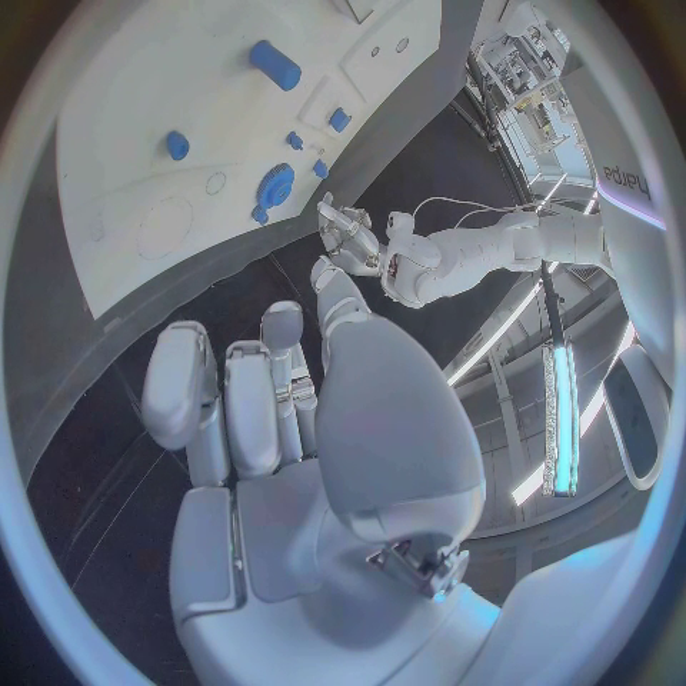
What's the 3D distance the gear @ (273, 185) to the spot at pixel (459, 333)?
roughly 52.2 inches
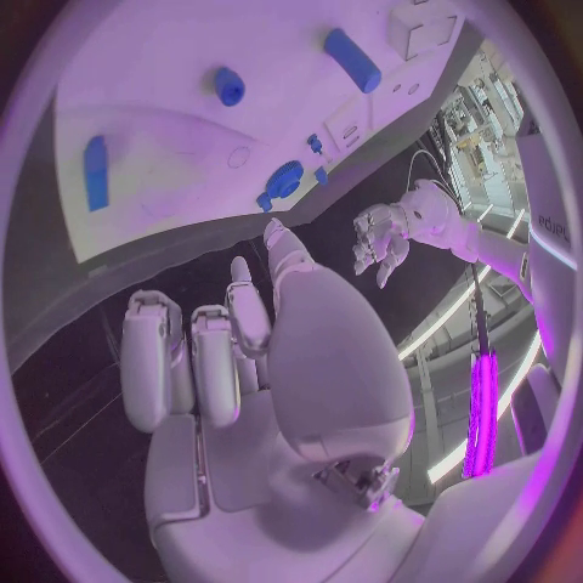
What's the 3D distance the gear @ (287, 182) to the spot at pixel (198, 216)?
roughly 4.8 inches
